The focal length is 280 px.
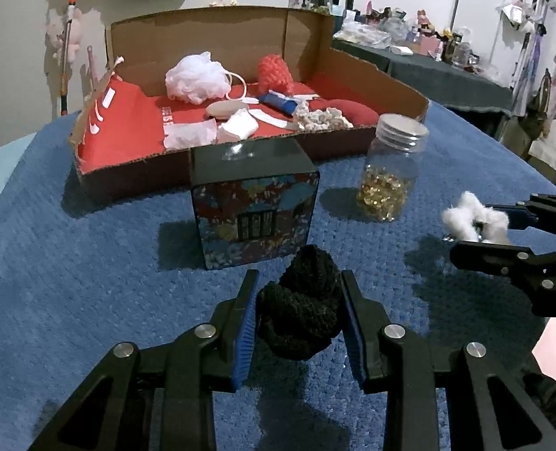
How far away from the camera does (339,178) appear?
24.8cm

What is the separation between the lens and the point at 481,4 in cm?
101.7

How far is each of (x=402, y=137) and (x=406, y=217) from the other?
7.7 centimetres

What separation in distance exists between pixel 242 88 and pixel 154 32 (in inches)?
6.81

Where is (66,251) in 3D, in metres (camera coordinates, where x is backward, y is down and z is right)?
(-0.163, 0.022, -0.159)

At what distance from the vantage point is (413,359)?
62 millimetres

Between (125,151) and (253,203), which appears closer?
(253,203)

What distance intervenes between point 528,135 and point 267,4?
7.113 ft

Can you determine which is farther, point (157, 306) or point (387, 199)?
point (387, 199)

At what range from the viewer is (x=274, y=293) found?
10.5 centimetres

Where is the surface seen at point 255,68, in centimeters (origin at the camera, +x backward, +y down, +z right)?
(-40.6, -25.9, -4.1)

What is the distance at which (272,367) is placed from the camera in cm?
12.8

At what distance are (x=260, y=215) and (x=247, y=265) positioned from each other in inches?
1.61

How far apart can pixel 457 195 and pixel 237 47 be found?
1.246 feet

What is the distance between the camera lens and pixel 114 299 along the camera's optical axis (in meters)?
0.144

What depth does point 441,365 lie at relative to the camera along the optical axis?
0.209ft

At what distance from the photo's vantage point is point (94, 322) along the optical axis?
131 millimetres

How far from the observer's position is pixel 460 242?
14.3cm

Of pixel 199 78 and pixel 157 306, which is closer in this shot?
pixel 157 306

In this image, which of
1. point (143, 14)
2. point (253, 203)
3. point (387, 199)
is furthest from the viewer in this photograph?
point (143, 14)

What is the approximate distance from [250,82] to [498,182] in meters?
0.413

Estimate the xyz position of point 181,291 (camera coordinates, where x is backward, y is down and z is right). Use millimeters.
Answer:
(-155, 40, -58)

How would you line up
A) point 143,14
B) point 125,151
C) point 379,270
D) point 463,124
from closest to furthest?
point 379,270, point 125,151, point 463,124, point 143,14
